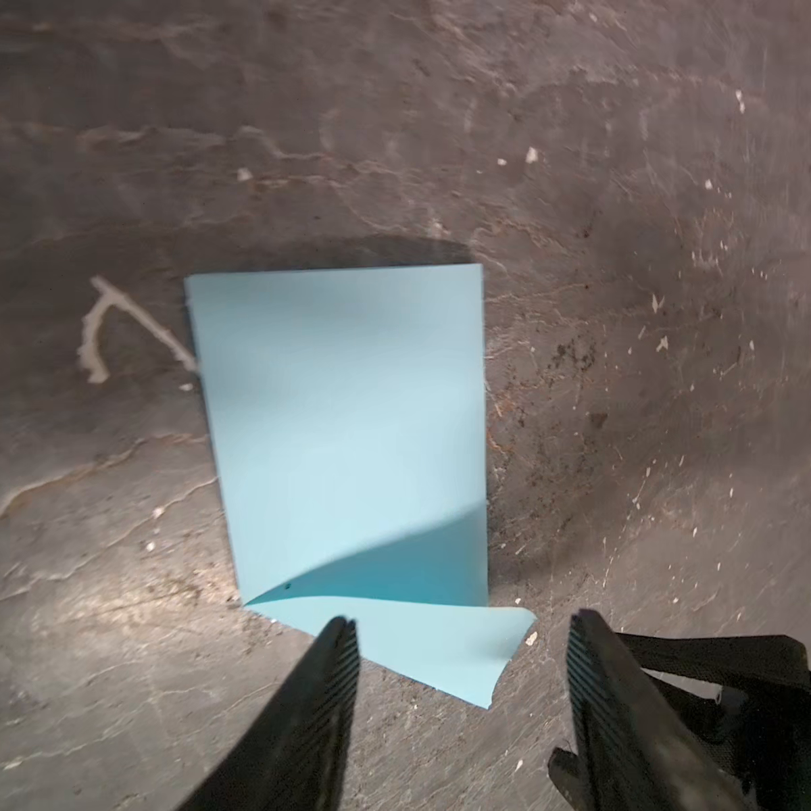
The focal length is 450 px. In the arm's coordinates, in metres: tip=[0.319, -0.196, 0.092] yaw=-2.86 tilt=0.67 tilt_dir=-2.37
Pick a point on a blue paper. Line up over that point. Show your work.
Blue paper: at (340, 359)
Spot straight below the gripper: (326, 504)
Error right in the picture: about 0.007 m
Error up in the picture: about 0.048 m
Picture right, in the arm's axes = (cos(yaw), sin(yaw)) = (cos(-2.86), sin(-2.86)) = (-0.961, -0.278)
Picture up, in the arm's axes = (-sin(yaw), cos(yaw)) = (0.278, -0.961)
Move = error right * picture right + error up * picture up = 0.007 * (-0.961, -0.278) + 0.048 * (0.278, -0.961) = (0.007, -0.048) m
New position = tip + move = (0.319, -0.196) + (0.007, -0.048) = (0.326, -0.244) m
Distance to move = sqrt(0.007^2 + (-0.048)^2) = 0.049 m
Lined up before the move (within 0.02 m)? 0.049 >= 0.02, so no
